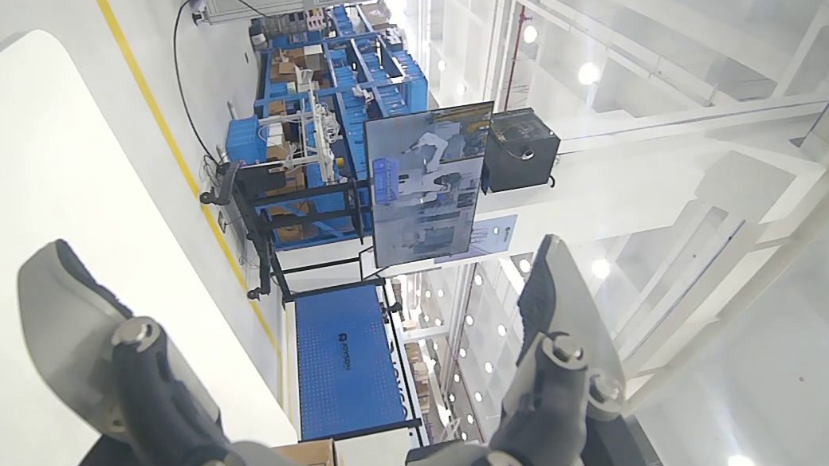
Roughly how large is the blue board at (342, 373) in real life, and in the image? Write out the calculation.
Physical size ≈ 144.2 cm
Opposite edges: (327, 293), (354, 431)
Size in pixels = √((354 − 327)² + (431 − 293)²) = 141 px
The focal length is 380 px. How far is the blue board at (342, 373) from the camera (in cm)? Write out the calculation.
Distance = focal length × physical size / size in pixels = 380 × 144.2 / 141 = 388.6 cm
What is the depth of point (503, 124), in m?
3.798
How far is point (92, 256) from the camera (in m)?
0.298
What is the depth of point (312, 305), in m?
4.225
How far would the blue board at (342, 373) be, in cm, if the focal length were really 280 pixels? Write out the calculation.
Distance = focal length × physical size / size in pixels = 280 × 144.2 / 141 = 286.4 cm
